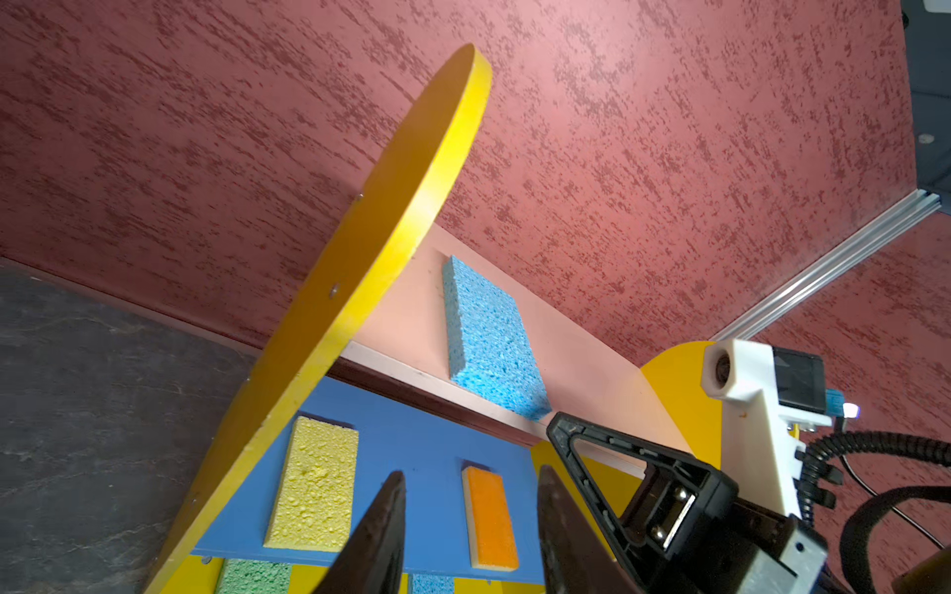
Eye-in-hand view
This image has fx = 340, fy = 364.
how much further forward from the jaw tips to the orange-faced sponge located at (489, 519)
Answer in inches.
about 8.8 in
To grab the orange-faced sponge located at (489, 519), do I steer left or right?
right
